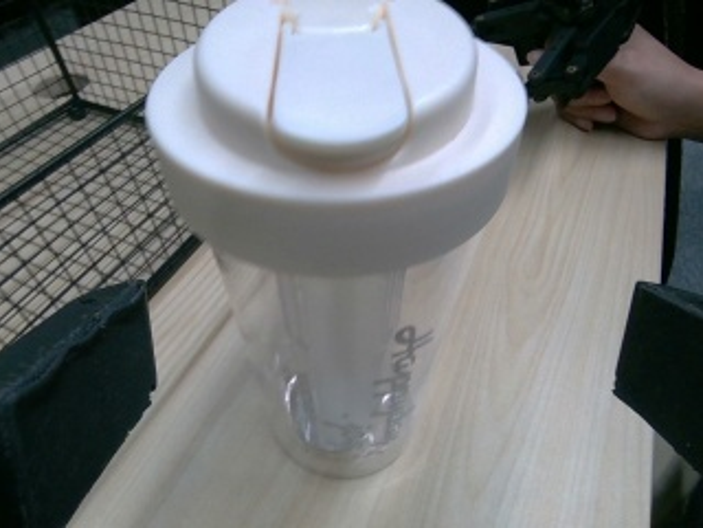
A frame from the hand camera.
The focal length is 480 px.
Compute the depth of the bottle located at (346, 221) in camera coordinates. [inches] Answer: about 3 inches
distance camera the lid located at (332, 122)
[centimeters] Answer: about 8 centimeters
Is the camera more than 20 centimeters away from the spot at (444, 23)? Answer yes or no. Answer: no
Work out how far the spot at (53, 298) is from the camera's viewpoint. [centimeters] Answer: about 27 centimeters
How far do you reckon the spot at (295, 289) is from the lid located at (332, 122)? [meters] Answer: about 0.04 meters
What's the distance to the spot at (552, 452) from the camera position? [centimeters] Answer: about 22 centimeters
